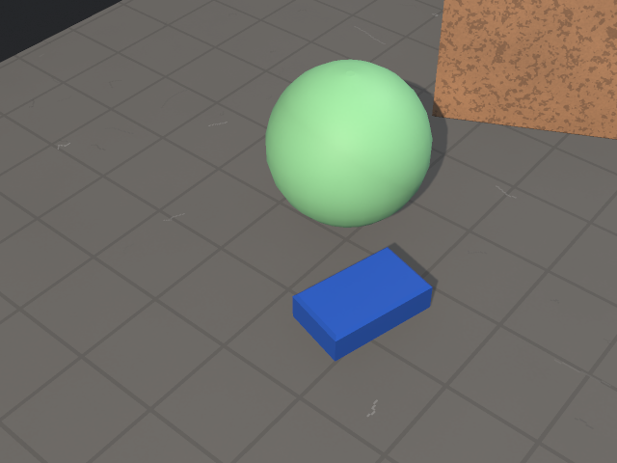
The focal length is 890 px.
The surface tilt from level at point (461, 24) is 90 deg.
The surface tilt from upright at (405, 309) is 0 deg.
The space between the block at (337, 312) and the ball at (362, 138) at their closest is 0.9 centimeters.
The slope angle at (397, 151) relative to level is 63 deg.
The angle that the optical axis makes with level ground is 43 deg.
